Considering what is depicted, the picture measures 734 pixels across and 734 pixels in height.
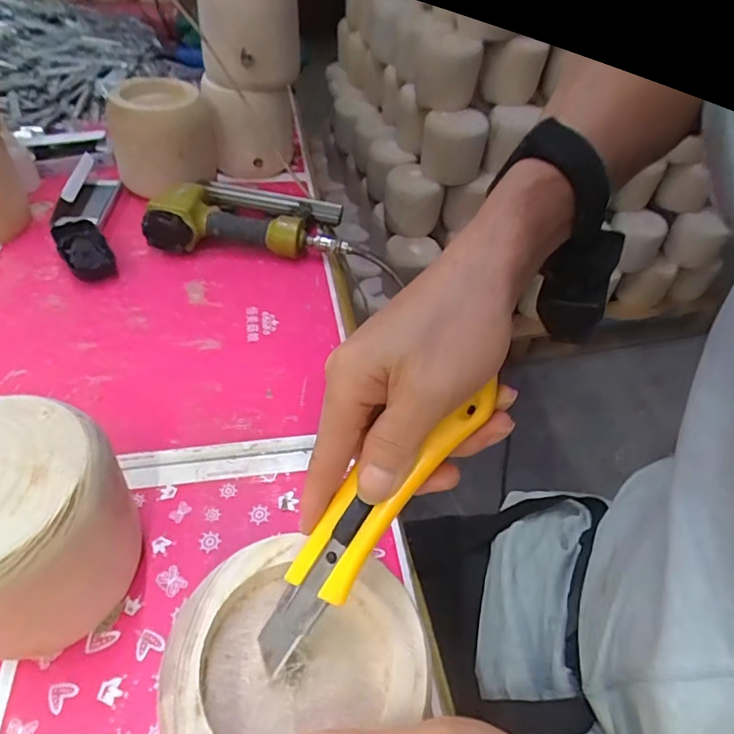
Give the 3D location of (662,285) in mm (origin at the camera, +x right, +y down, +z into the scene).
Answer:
(858, -239, 1512)

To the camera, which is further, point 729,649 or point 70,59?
point 70,59

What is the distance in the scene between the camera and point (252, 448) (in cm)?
47.0

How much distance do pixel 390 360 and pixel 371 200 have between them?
4.168 feet

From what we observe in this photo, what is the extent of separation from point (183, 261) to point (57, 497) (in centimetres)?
43.1

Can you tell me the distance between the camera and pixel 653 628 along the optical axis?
0.295 meters

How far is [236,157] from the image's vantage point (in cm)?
79.1

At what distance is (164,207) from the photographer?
631mm

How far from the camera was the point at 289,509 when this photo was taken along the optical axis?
0.434 meters

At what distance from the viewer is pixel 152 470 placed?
0.446 meters

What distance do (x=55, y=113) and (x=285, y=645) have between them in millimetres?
1005

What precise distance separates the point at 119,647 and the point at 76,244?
46.1 cm

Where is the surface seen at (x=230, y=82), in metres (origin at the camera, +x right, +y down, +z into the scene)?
(-0.180, -0.373, 0.665)

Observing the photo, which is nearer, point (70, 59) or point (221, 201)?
point (221, 201)

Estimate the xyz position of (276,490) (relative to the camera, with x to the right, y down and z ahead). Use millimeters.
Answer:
(-79, 107, 445)

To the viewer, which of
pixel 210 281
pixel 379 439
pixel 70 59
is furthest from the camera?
pixel 70 59

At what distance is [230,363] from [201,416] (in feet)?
0.241

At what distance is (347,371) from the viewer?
209 mm

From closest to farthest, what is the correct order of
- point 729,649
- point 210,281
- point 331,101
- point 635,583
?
point 729,649 → point 635,583 → point 210,281 → point 331,101

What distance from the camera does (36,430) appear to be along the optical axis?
311 mm

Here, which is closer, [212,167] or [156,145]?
[156,145]

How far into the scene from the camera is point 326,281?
64.0 centimetres

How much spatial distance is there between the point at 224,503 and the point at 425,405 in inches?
11.22
